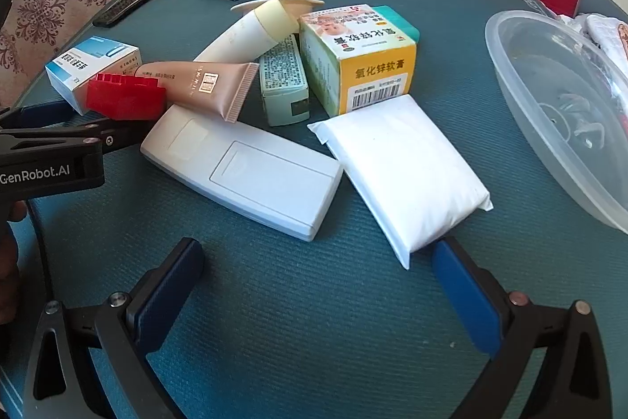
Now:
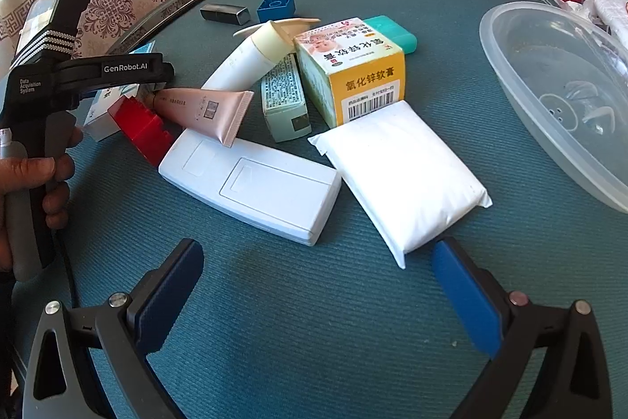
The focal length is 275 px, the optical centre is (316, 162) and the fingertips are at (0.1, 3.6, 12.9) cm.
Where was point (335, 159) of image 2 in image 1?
[337, 150]
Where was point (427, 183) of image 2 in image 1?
[433, 182]
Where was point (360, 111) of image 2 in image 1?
[364, 101]
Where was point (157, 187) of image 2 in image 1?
[136, 169]
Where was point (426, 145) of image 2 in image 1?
[431, 142]
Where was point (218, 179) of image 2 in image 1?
[208, 163]
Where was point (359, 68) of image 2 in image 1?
[371, 56]
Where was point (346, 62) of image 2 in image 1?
[358, 48]
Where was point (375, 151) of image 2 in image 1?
[380, 144]
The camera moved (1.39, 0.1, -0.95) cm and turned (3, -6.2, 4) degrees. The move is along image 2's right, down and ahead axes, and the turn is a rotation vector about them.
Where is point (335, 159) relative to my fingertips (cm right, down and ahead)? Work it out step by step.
Same point in image 1: (337, 150)
Lens distortion: small
With the camera's turn undone = (337, 150) rotated by (-3, 6.2, -4) degrees = (367, 162)
Disparity in x = 367 - 335 = 32 px
Pixels from centre = 367 - 316 = 51 px
Depth = (focal length × move right - pixels from centre × move ahead) / disparity = (275 × 1.39 - 51 × (-0.95)) / 32 = (382.25 - (-48.45)) / 32 = 430.7 / 32 = 13.5 cm
Right of the camera = (x - centre x) × depth / focal length = (335 - 316) × 13.5 / 275 = 0.9 cm
Down from the camera = (y - centre y) × depth / focal length = (159 - 162) × 13.5 / 275 = -0.1 cm
Offset = (right, down, depth) - fingertips = (0.9, -0.1, 13.5) - (0.1, 3.6, 12.9) = (0.8, -3.7, 0.6) cm
Between the fingers? no
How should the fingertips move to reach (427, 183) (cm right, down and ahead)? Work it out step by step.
Same point in image 1: (433, 182)
Lens distortion: small
With the camera's turn undone = (433, 182) rotated by (-3, 6.2, -4) degrees = (472, 188)
Disparity in x = 472 - 427 = 45 px
Pixels from centre = 472 - 316 = 156 px
Depth = (focal length × move right - pixels from centre × move ahead) / disparity = (275 × 1.39 - 156 × (-0.95)) / 45 = (382.25 - (-148.2)) / 45 = 530.45 / 45 = 11.8 cm
Right of the camera ≈ 5.1 cm
Down from the camera ≈ 1.0 cm
Offset = (right, down, depth) - fingertips = (5.1, 1.0, 11.8) - (0.1, 3.6, 12.9) = (5.0, -2.6, -1.1) cm
Between the fingers? no
